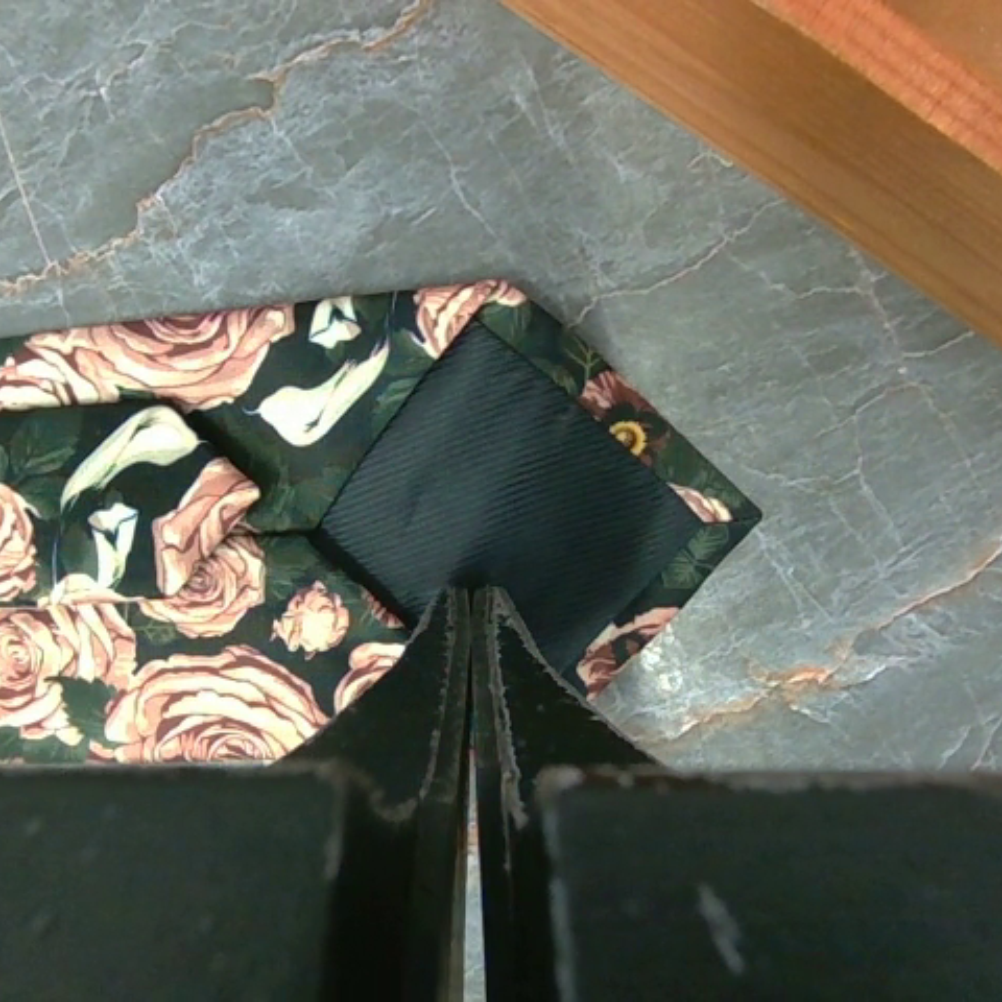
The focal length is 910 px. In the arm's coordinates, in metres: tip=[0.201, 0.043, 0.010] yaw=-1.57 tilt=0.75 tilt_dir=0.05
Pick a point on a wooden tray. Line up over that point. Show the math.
Wooden tray: at (925, 124)
Going straight down, the gripper lands at: (473, 599)
Gap right in the picture ≈ 0.051 m
Gap up in the picture ≈ 0.064 m
Picture right, in the arm's axes = (cos(yaw), sin(yaw)) = (cos(-1.57), sin(-1.57)) = (0.001, -1.000)
Picture up, in the arm's axes = (-sin(yaw), cos(yaw)) = (1.000, 0.001)
Move = gap right × picture right + gap up × picture up = 0.051 × (0.001, -1.000) + 0.064 × (1.000, 0.001) = (0.064, -0.051) m
Target = tip + move = (0.201, 0.043) + (0.064, -0.051) = (0.265, -0.008) m
Length of the move = √(0.064² + (-0.051)²) = 0.082 m
Lined up before the move (within 0.02 m)? 0.082 ≥ 0.02, so no
